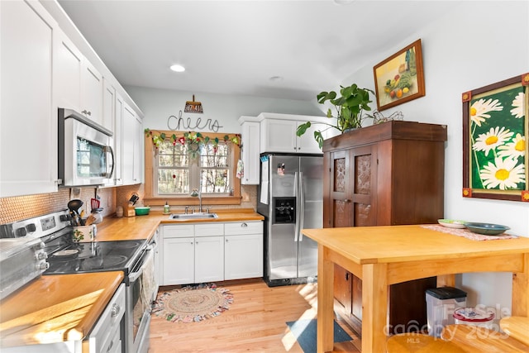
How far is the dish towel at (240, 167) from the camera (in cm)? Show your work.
Edges: (240, 159), (239, 178)
Actual span ≈ 28.0 cm
Span in pixels = √((240 − 239)² + (178 − 159)²) = 19 px
Focal length ≈ 270 px
Depth = focal length × actual span / span in pixels = 270 × 28.0 / 19 = 397.9 cm
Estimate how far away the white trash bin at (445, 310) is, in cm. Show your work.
Edges: (439, 287), (439, 337)
Actual span ≈ 33.5 cm
Span in pixels = 337 − 287 = 50 px
Depth = focal length × actual span / span in pixels = 270 × 33.5 / 50 = 180.9 cm
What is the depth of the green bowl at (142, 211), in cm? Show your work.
Edges: (134, 210), (150, 210)
Actual span ≈ 20.1 cm
Span in pixels = 150 − 134 = 16 px
Depth = focal length × actual span / span in pixels = 270 × 20.1 / 16 = 339.2 cm
